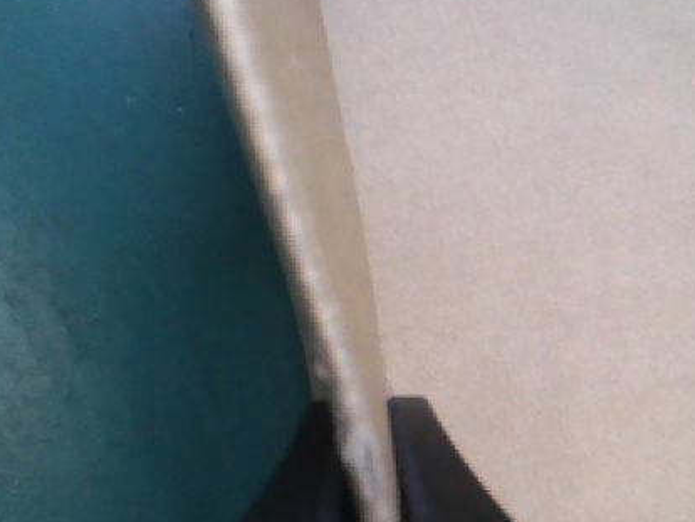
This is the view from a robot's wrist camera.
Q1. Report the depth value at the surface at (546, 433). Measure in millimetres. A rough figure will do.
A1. 191 mm

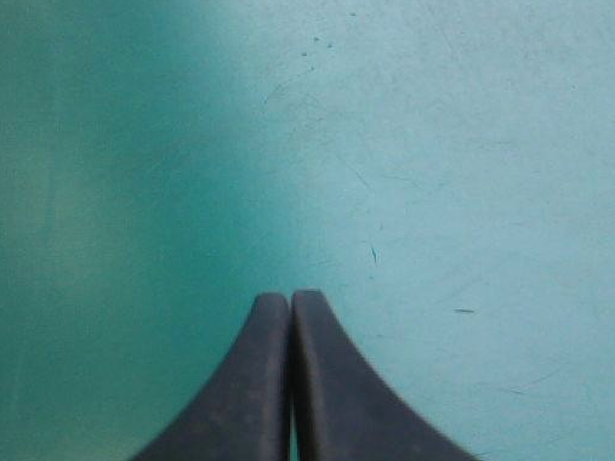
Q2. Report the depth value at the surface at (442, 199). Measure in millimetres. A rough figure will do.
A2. 327 mm

